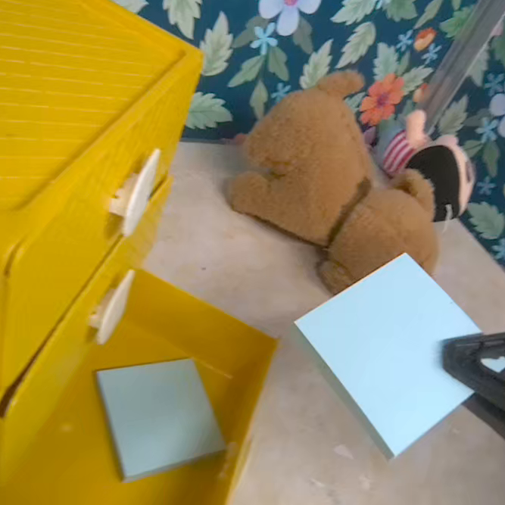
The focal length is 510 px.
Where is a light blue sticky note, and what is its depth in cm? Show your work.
Pixel: (374, 335)
Opposite edges: (350, 286), (449, 413)
Size in the image = √((449 − 350)² + (413 − 286)²) = 161 px
Actual size ≈ 7.2 cm
Distance = focal length × actual size / size in the image = 510 × 7.2 / 161 = 22.8 cm
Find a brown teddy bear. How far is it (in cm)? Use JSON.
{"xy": [313, 193], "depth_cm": 52.6}
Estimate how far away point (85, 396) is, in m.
0.362
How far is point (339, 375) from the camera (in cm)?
22.8
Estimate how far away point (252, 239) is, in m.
0.573
